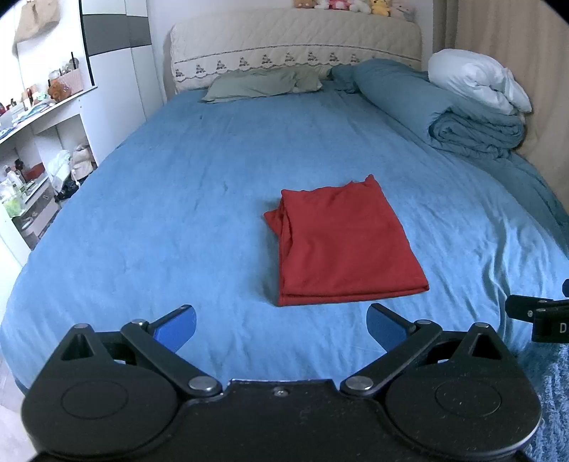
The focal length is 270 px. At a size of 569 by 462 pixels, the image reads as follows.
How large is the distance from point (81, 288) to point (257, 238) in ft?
1.08

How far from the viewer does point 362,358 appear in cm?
27.6

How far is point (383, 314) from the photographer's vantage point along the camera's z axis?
120mm

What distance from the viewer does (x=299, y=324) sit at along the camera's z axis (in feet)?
1.03

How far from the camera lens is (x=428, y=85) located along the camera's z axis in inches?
28.18

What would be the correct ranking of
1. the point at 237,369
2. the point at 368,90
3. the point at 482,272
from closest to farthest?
the point at 237,369, the point at 482,272, the point at 368,90

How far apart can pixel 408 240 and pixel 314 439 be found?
0.44m

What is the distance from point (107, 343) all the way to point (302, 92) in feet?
5.05

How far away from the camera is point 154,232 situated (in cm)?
46.3

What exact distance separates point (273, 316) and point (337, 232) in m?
0.17

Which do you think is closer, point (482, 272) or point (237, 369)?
point (237, 369)

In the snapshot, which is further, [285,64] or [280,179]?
[285,64]

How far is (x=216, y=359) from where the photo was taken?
0.28m

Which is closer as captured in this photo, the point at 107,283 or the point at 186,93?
the point at 107,283

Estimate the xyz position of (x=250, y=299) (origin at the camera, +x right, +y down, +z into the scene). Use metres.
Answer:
(-0.044, 0.066, 0.346)

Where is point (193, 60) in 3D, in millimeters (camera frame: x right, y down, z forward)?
(-640, -1347, 1469)

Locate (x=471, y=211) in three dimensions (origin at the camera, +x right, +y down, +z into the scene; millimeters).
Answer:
(424, -85, 491)

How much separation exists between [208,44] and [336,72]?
91.5cm

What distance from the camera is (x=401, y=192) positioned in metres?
0.55

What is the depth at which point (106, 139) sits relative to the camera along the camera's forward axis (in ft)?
3.43

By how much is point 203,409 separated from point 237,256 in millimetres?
360

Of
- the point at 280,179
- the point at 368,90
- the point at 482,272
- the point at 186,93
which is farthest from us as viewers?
the point at 186,93

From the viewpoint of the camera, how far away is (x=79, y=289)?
14.32 inches
